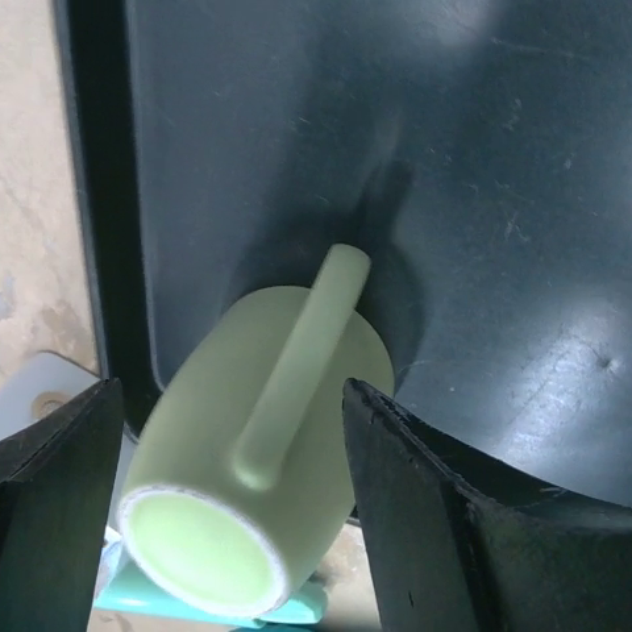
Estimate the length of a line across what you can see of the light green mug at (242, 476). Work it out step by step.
Actual size ≈ 13.1 cm
Opposite edges: (174, 595), (368, 261)
Size in the image = √((368 - 174)² + (595 - 261)²) = 386 px
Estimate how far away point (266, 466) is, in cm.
15.7
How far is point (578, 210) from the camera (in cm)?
17.8
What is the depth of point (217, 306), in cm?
25.1
